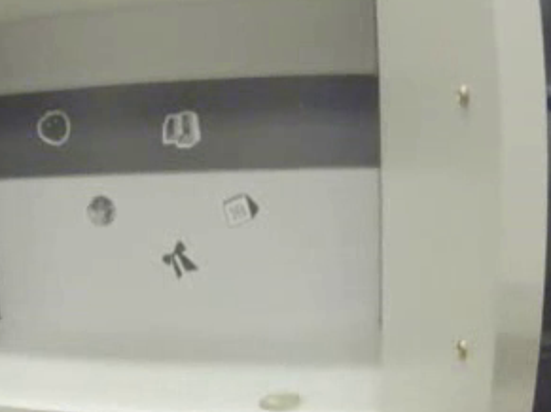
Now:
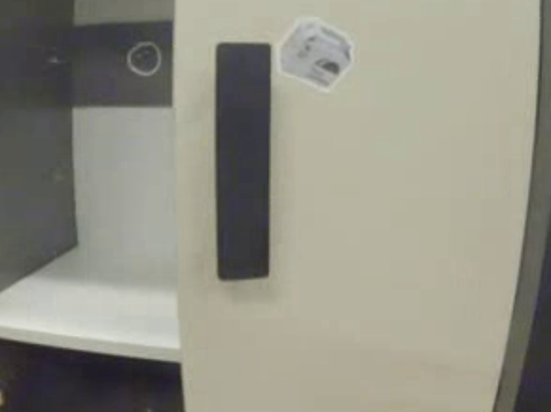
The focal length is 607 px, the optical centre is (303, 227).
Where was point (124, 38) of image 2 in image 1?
[35, 108]
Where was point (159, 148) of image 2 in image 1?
[76, 216]
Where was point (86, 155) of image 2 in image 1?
[1, 229]
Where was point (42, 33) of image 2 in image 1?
out of view
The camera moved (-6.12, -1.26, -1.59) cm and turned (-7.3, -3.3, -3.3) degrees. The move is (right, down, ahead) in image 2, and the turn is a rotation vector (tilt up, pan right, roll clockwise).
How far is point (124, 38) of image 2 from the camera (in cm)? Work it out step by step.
Match in image 1: (35, 108)
Lens distortion: too large to triangulate
Depth by eye ≈ 66.2 cm
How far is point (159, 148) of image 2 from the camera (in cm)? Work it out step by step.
Match in image 1: (76, 216)
Lens distortion: too large to triangulate
Depth by eye ≈ 69.2 cm
